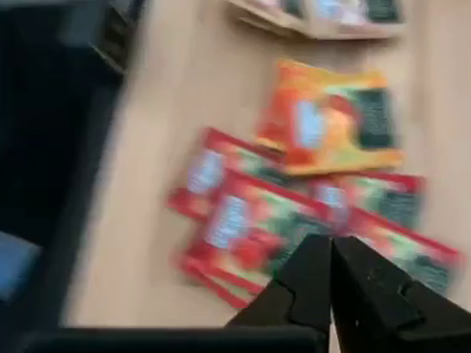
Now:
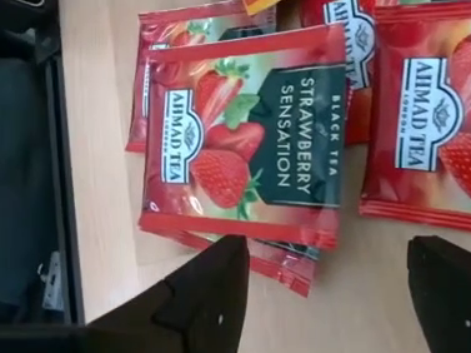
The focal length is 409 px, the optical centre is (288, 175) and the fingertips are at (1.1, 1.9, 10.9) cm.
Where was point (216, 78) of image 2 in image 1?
[263, 202]
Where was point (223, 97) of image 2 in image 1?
[264, 213]
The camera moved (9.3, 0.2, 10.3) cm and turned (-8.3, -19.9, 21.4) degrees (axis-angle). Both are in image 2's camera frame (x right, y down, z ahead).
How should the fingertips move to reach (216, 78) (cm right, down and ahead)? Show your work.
Match in image 1: (263, 202)
Lens distortion: small
Corrected for the turn = (263, 202) rotated by (8.3, 19.9, -21.4) degrees = (406, 124)
Disparity in x = 406 − 216 = 190 px
Pixels from centre = 406 − 288 = 118 px
Depth = (focal length × move right − pixels from centre × move ahead) ÷ disparity = (409 × 9.3 − 118 × 10.3) ÷ 190 = (3803.7 − 1215.4) ÷ 190 = 2588.3 ÷ 190 = 13.6 cm
Right of the camera = (x − centre x) × depth ÷ focal length = (216 − 288) × 13.6 ÷ 409 = -2.4 cm
Down from the camera = (y − centre y) × depth ÷ focal length = (78 − 175) × 13.6 ÷ 409 = -3.2 cm
Offset = (right, down, depth) − fingertips = (-2.4, -3.2, 13.6) − (1.1, 1.9, 10.9) = (-3.5, -5.1, 2.7) cm
Is that point where the fingertips would close? no
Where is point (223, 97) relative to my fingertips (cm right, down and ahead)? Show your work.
Match in image 1: (264, 213)
Lens distortion: small
Corrected for the turn = (264, 213) rotated by (8.3, 19.9, -21.4) degrees = (411, 134)
Disparity in x = 411 − 223 = 188 px
Pixels from centre = 411 − 288 = 123 px
Depth = (focal length × move right − pixels from centre × move ahead) ÷ disparity = (409 × 9.3 − 123 × 10.3) ÷ 188 = (3803.7 − 1266.9) ÷ 188 = 2536.8 ÷ 188 = 13.5 cm
Right of the camera = (x − centre x) × depth ÷ focal length = (223 − 288) × 13.5 ÷ 409 = -2.1 cm
Down from the camera = (y − centre y) × depth ÷ focal length = (97 − 175) × 13.5 ÷ 409 = -2.6 cm
Offset = (right, down, depth) − fingertips = (-2.1, -2.6, 13.5) − (1.1, 1.9, 10.9) = (-3.2, -4.5, 2.6) cm
Is that point where the fingertips would close? no
